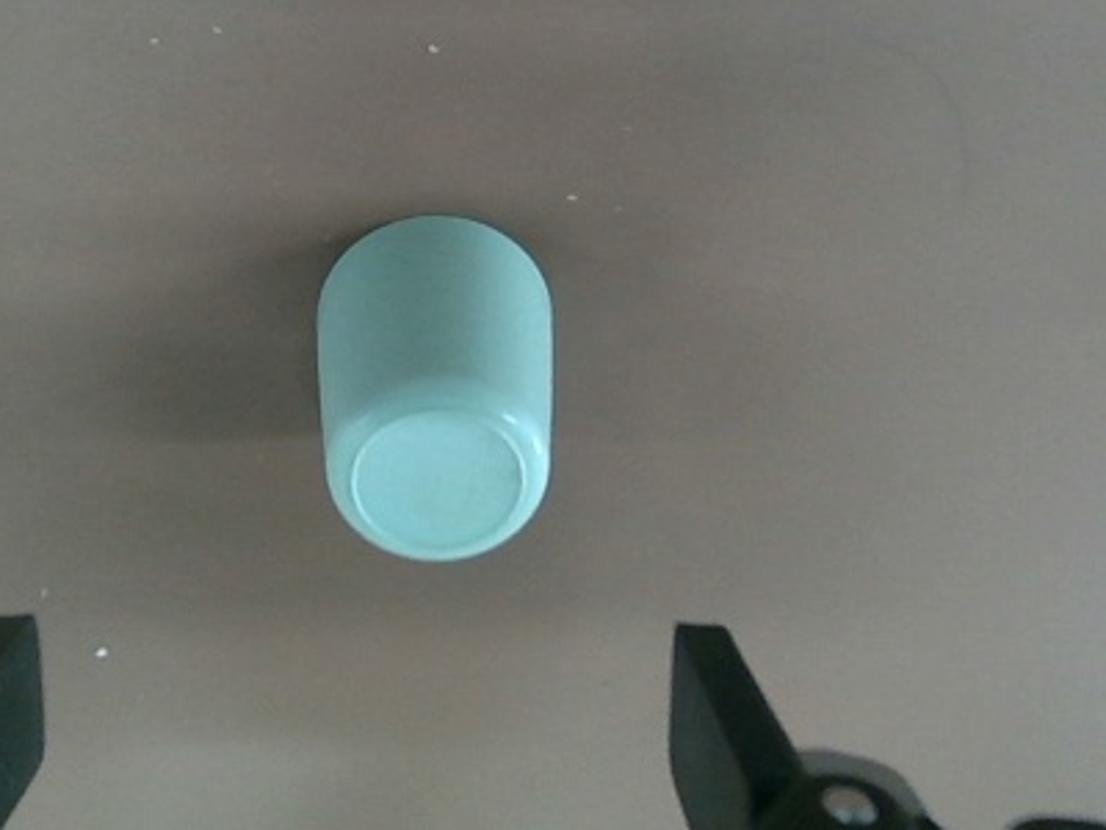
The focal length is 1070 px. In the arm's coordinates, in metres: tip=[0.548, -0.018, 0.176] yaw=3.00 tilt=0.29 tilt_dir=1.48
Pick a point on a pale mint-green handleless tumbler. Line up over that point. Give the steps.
Pale mint-green handleless tumbler: at (432, 388)
Going straight down, the gripper lands at: (385, 229)
Error right in the picture ≈ 0.012 m
Error up in the picture ≈ -0.012 m
Picture right, in the arm's axes = (cos(yaw), sin(yaw)) = (cos(3.00), sin(3.00)) = (-0.990, 0.141)
Picture up, in the arm's axes = (-sin(yaw), cos(yaw)) = (-0.141, -0.990)
Move = error right · picture right + error up · picture up = 0.012 · (-0.990, 0.141) + (-0.012) · (-0.141, -0.990) = (-0.010, 0.014) m
Target = tip + move = (0.548, -0.018) + (-0.010, 0.014) = (0.538, -0.004) m
Distance to move = √((-0.010)² + 0.014²) = 0.017 m
Lined up before the move (within 0.02 m)? 0.017 < 0.02, so yes
